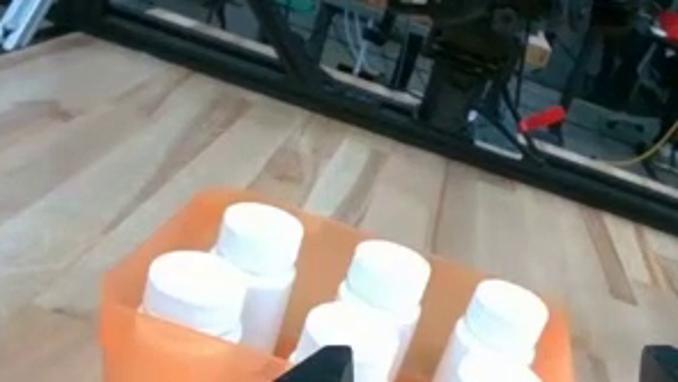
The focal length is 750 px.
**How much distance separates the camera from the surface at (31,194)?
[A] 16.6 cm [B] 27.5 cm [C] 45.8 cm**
[C] 45.8 cm

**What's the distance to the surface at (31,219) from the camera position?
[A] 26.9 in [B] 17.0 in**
[B] 17.0 in

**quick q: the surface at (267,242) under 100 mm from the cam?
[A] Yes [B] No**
[B] No

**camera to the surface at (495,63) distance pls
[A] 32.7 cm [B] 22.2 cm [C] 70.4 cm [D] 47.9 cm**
[C] 70.4 cm

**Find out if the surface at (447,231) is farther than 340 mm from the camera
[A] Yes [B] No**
[A] Yes

